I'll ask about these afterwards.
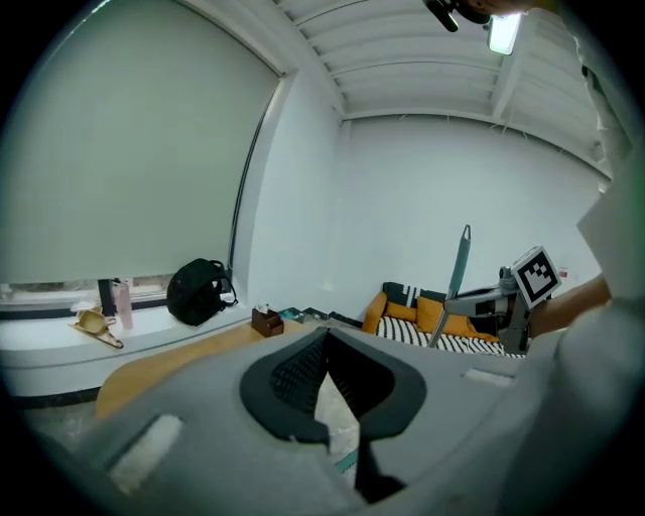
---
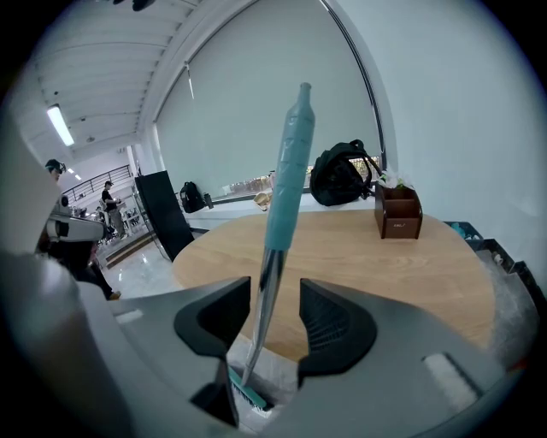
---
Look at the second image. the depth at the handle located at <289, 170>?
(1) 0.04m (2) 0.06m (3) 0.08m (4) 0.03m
(3)
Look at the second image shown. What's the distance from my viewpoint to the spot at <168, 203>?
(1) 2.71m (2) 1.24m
(2)
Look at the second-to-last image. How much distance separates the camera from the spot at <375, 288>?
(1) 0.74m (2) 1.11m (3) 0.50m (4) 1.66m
(4)
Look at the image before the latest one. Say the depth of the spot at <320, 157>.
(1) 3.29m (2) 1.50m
(2)
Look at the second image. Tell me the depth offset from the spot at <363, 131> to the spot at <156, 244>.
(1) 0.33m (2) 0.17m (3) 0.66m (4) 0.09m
(3)
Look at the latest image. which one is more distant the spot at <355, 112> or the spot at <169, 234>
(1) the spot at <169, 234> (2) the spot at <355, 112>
(1)
